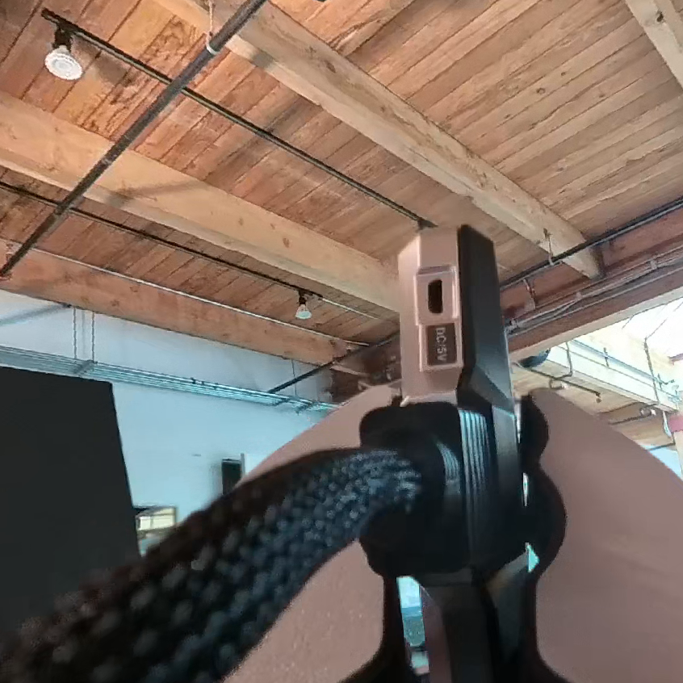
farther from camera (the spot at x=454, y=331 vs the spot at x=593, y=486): spot at x=454, y=331
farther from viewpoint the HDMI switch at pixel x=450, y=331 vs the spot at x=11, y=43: spot at x=11, y=43
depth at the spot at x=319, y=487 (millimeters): 74
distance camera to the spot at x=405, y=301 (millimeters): 116
